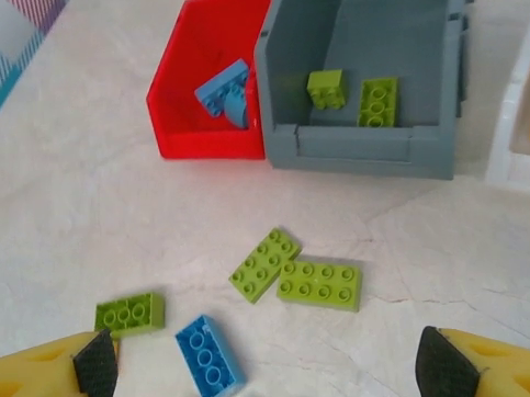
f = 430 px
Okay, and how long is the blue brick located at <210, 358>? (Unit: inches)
About 2.6 inches
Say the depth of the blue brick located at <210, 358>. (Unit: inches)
About 14.0 inches
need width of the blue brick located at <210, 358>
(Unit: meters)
About 0.037 meters
